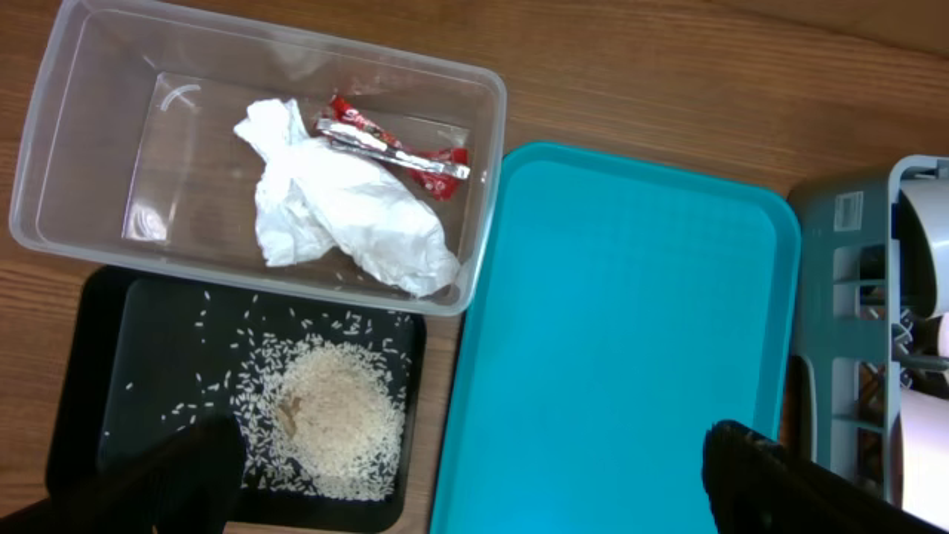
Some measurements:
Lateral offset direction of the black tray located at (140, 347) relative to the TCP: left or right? Left
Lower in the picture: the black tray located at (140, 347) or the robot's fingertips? The robot's fingertips
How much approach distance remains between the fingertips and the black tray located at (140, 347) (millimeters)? 263mm
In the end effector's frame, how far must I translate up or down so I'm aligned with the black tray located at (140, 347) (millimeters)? Down by 166mm
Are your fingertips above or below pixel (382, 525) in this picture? Above
